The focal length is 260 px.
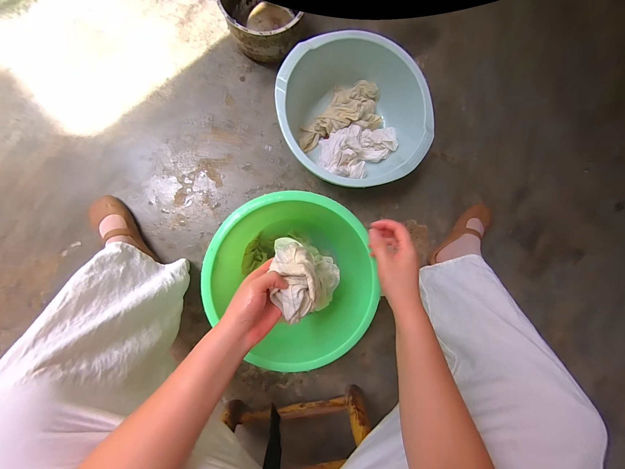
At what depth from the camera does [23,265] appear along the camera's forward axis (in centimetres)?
67.2

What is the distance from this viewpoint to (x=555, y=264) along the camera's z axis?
2.630 feet

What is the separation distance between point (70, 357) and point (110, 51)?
2.636 ft

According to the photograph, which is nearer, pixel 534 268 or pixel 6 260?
pixel 6 260

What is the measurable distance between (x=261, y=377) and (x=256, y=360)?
338 mm

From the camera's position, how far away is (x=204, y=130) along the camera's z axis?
0.717 metres

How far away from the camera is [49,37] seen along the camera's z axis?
0.700m

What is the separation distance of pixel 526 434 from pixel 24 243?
42.91 inches

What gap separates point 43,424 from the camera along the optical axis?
0.874 feet

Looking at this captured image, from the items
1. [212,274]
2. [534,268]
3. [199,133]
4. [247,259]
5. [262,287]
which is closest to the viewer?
[262,287]

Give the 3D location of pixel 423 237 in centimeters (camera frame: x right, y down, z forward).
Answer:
(32.3, 1.0, 76.7)

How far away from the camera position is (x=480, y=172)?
2.574 ft

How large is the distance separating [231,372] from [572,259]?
3.344ft

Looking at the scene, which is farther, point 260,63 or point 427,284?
point 260,63

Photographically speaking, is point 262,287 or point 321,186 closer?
point 262,287

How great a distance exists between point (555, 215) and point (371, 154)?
58.0cm

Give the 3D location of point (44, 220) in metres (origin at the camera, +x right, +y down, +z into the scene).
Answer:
(-0.685, -0.037, 0.672)

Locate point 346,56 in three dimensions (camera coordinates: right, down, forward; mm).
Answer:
(96, -505, 749)

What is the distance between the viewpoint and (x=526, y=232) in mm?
788

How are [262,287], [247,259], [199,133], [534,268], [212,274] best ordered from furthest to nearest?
[534,268], [199,133], [247,259], [212,274], [262,287]

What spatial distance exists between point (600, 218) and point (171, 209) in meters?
1.253

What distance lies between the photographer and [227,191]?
727mm

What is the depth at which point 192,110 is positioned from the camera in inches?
27.99
